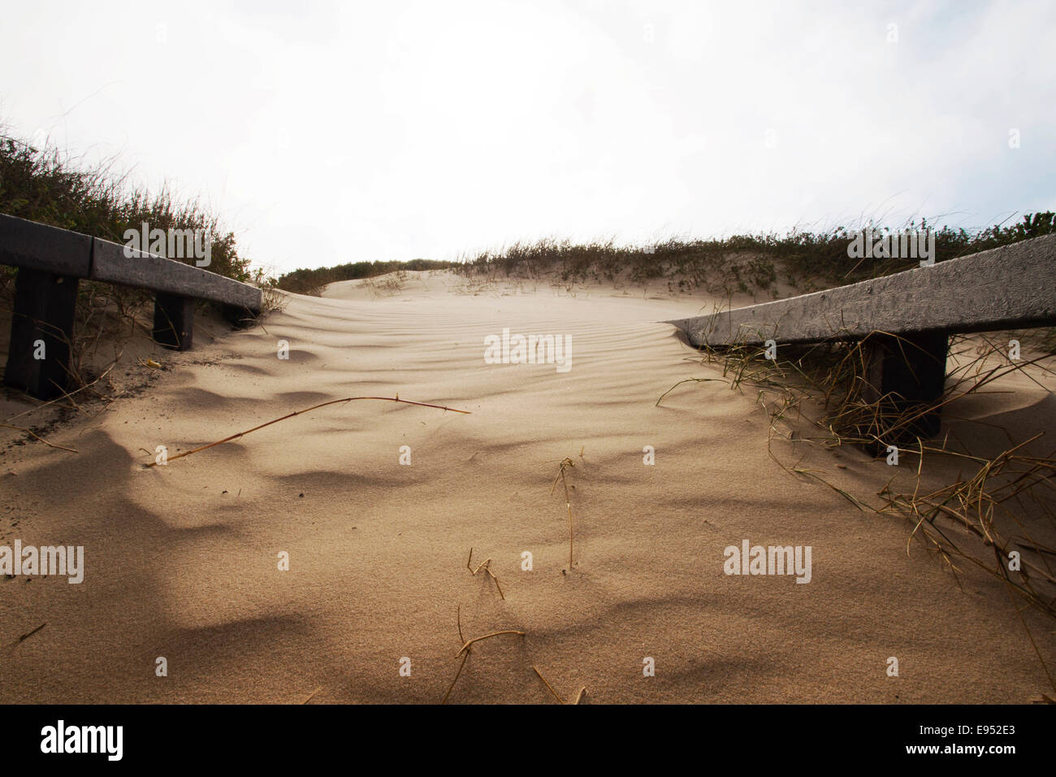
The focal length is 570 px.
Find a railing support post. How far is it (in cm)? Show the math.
Location: (905, 382)
Edge pixels: (905, 334), (906, 444)
Span in the image = √((906 - 905)² + (444 - 334)²) = 110 px
Real span ≈ 17.3 cm
Distance = focal length × real span / span in the image = 570 × 17.3 / 110 = 89.6 cm
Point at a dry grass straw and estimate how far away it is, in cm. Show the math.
Location: (300, 414)
Edge pixels: (144, 464), (468, 410)
Span in the image = √((468 - 144)² + (464 - 410)²) = 328 px
Real span ≈ 63.6 cm
Distance = focal length × real span / span in the image = 570 × 63.6 / 328 = 110.5 cm
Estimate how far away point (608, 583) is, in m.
0.65
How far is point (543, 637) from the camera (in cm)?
59.5
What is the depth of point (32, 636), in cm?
58.2
